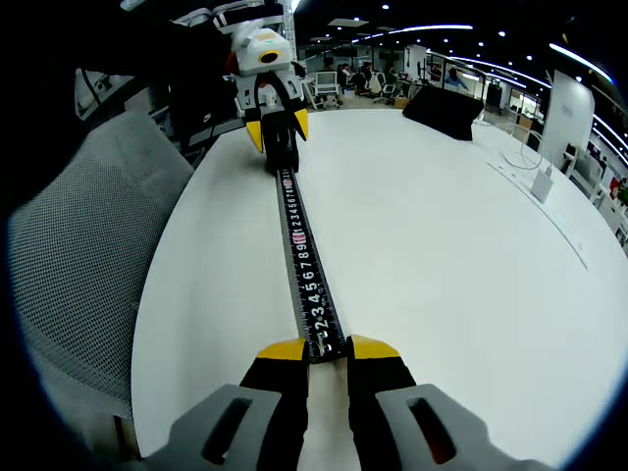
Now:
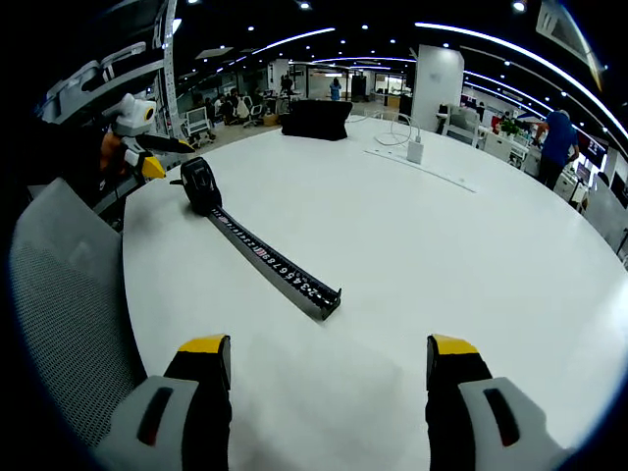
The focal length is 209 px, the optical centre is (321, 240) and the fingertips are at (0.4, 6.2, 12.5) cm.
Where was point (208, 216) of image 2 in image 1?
[275, 175]
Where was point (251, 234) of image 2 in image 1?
[304, 210]
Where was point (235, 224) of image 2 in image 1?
[297, 193]
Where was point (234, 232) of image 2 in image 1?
[287, 201]
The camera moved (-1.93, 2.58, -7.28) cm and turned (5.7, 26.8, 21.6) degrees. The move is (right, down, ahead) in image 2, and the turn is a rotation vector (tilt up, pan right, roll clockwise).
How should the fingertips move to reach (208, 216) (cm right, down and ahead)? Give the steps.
Match in image 1: (275, 175)
Lens distortion: too large to triangulate
Depth by eye ≈ 29.1 cm
Right of the camera ≈ -17.8 cm
Down from the camera ≈ -3.9 cm
From the fingertips = (right, down, depth) - fingertips = (-17.8, -3.9, 29.1) - (0.4, 6.2, 12.5) = (-18.2, -10.1, 16.6) cm
Between the fingers? no
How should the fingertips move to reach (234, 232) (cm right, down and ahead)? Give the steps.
Match in image 1: (287, 201)
Lens distortion: too large to triangulate
Depth by eye ≈ 24.8 cm
Right of the camera ≈ -11.1 cm
Down from the camera ≈ -1.1 cm
From the fingertips = (right, down, depth) - fingertips = (-11.1, -1.1, 24.8) - (0.4, 6.2, 12.5) = (-11.5, -7.3, 12.3) cm
Between the fingers? no
